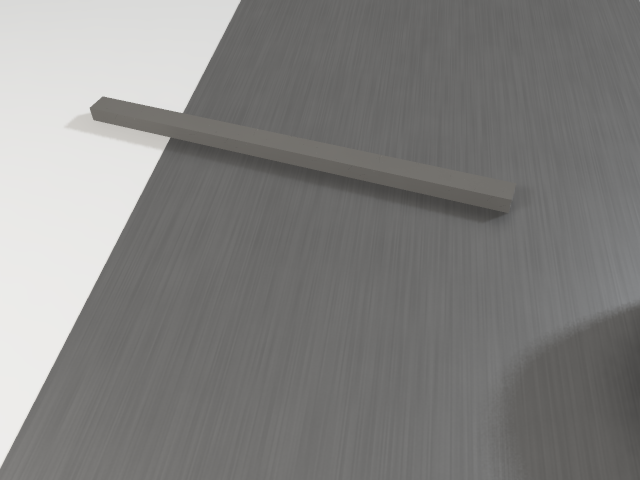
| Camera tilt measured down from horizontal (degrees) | 44 |
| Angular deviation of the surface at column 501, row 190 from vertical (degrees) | 90 |
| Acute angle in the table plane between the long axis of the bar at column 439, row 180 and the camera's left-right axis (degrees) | 22 |
